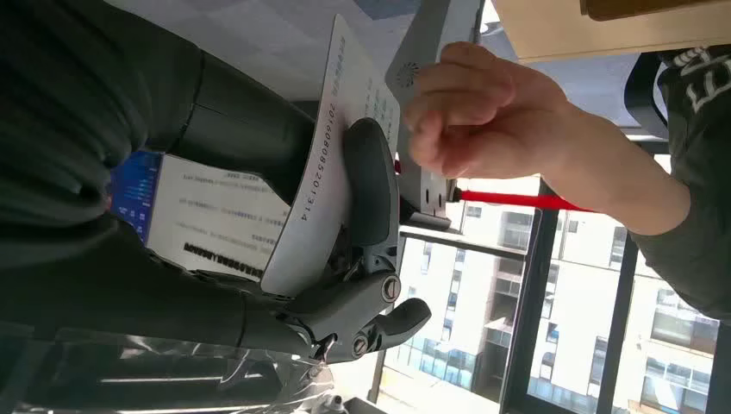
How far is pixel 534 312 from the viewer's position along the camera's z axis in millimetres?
3264

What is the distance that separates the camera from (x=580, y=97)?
258.1 cm

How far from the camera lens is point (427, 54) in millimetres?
1318

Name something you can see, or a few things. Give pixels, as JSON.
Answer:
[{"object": "thin white printed ID card", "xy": [332, 147]}]

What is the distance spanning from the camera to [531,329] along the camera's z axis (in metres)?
3.251

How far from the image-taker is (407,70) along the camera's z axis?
1353mm

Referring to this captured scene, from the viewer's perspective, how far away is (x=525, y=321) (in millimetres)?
3268
